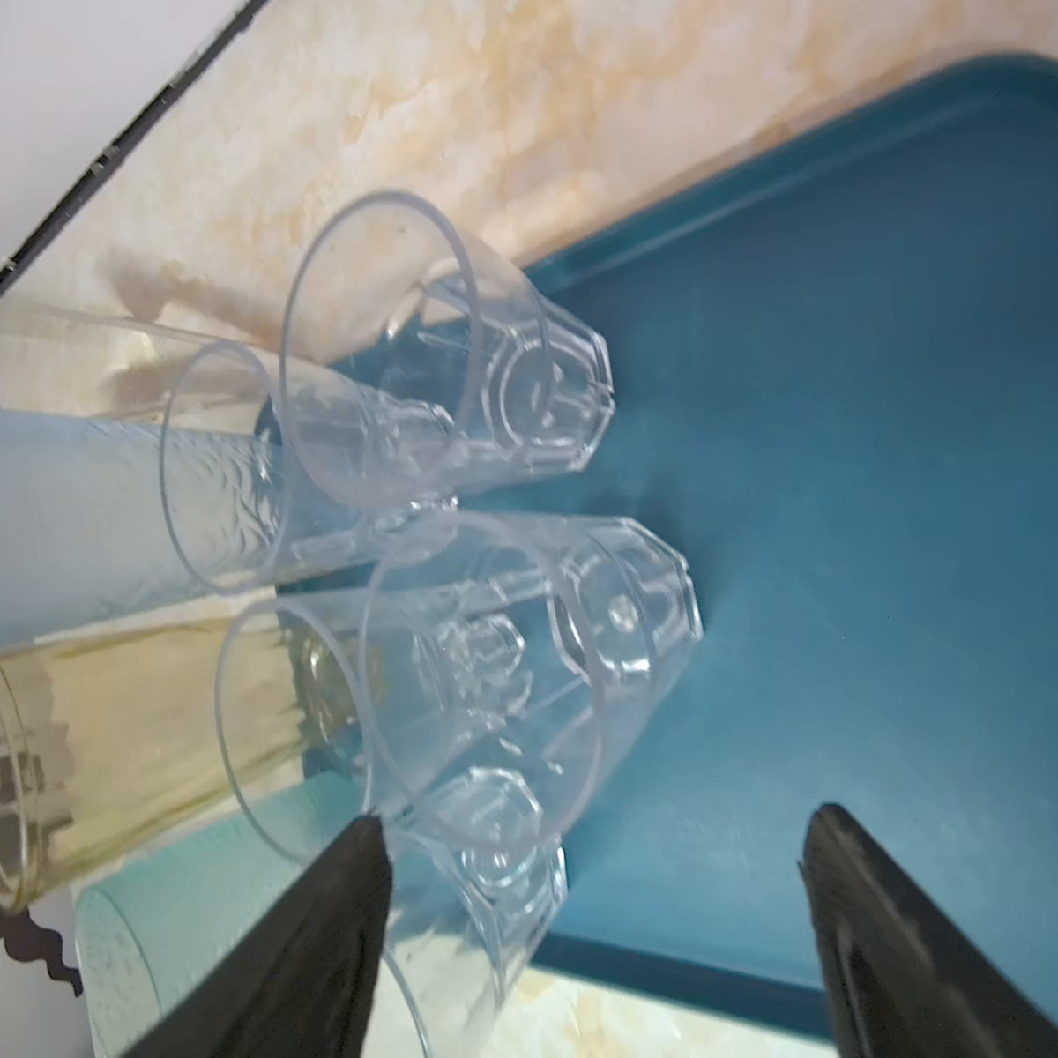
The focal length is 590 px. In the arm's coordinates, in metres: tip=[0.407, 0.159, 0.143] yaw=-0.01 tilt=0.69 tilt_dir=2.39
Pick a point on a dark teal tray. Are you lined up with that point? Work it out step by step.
Dark teal tray: pixel (898, 438)
Spot straight below the gripper: (794, 665)
Offset right in the image ≈ 0.031 m
Offset up in the image ≈ 0.071 m
Image right, in the arm's axes = (cos(yaw), sin(yaw)) = (cos(-0.01), sin(-0.01)) = (1.000, -0.010)
Image up, in the arm's axes = (-sin(yaw), cos(yaw)) = (0.010, 1.000)
Move = offset right * image right + offset up * image up = 0.031 * (1.000, -0.010) + 0.071 * (0.010, 1.000) = (0.032, 0.071) m
Goal = tip + move = (0.407, 0.159) + (0.032, 0.071) = (0.439, 0.230) m
Length of the move = sqrt(0.032^2 + 0.071^2) = 0.078 m
Lined up (within 0.02 m)? 0.078 >= 0.02, so no
